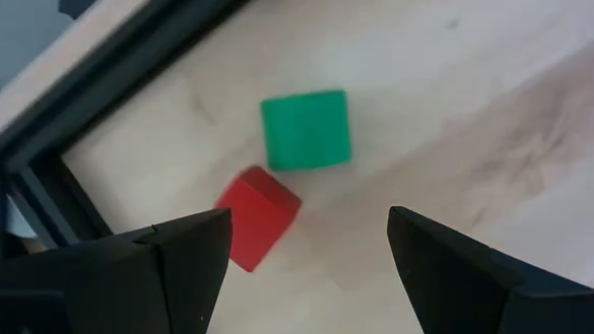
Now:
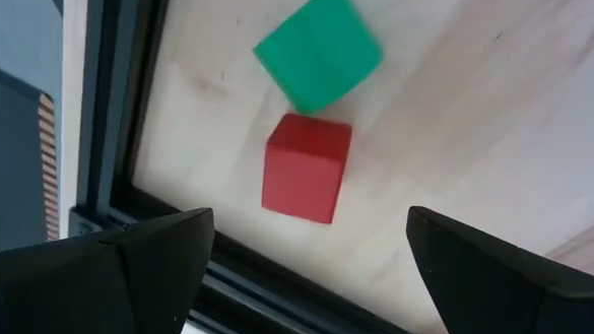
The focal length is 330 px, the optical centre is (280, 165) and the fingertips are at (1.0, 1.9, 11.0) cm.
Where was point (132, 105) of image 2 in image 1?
[118, 94]
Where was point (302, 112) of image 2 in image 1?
[271, 168]
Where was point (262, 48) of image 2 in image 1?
[271, 106]
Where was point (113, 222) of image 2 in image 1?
[15, 183]
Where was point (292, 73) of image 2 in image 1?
[284, 134]
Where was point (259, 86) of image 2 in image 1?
[245, 131]
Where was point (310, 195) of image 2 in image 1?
[249, 238]
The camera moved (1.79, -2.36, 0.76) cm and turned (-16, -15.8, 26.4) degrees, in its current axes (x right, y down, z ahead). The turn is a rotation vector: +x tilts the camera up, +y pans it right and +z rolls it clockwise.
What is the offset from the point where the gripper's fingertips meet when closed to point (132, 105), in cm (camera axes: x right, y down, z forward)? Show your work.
Match in image 1: (118, 94)
Lens distortion: small
Without the rotation = (118, 94) rotated by (16, 15.8, -26.4) degrees = (176, 65)
Shift in x = 176 − 132 = 44 px
Pixels from centre = 176 − 280 = -104 px
Depth = (focal length × move right − pixels from centre × move ahead) / shift = (330 × 1.79 − (-104) × 0.76) / 44 = (590.7 − (-79.04)) / 44 = 669.74 / 44 = 15.2 cm
Right of the camera = (x − centre x) × depth / focal length = (132 − 280) × 15.2 / 330 = -6.8 cm
Down from the camera = (y − centre y) × depth / focal length = (105 − 165) × 15.2 / 330 = -2.8 cm
Offset = (right, down, depth) − fingertips = (-6.8, -2.8, 15.2) − (1.0, 1.9, 11.0) = (-7.8, -4.7, 4.2) cm
Would the fingertips close on that exact spot? no
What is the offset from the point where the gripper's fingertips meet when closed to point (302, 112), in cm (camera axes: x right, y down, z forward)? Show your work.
Match in image 1: (271, 168)
Lens distortion: small
Without the rotation = (271, 168) rotated by (16, 15.8, -26.4) degrees = (343, 57)
Shift in y = 57 − 112 = -55 px
Pixels from centre = 57 − 165 = -108 px
Depth = (focal length × move down − pixels from centre × move ahead) / shift = (330 × (-2.36) − (-108) × 0.76) / (-55) = (-778.8 − (-82.08)) / (-55) = -696.72 / (-55) = 12.7 cm
Right of the camera = (x − centre x) × depth / focal length = (302 − 280) × 12.7 / 330 = 0.8 cm
Down from the camera = (y − centre y) × depth / focal length = (112 − 165) × 12.7 / 330 = -2.0 cm
Offset = (right, down, depth) − fingertips = (0.8, -2.0, 12.7) − (1.0, 1.9, 11.0) = (-0.2, -3.9, 1.7) cm
Would the fingertips close on that exact spot? no
